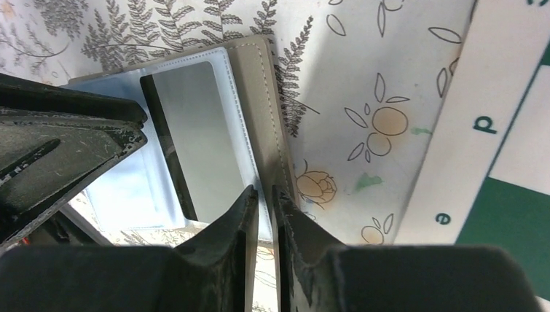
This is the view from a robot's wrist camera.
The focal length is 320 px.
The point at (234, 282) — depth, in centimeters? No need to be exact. 8
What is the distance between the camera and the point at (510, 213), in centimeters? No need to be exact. 11
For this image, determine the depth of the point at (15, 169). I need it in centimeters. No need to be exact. 13
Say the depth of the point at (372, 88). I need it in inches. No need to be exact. 5
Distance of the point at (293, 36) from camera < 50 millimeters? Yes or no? no
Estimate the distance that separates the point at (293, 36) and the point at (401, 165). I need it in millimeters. 66
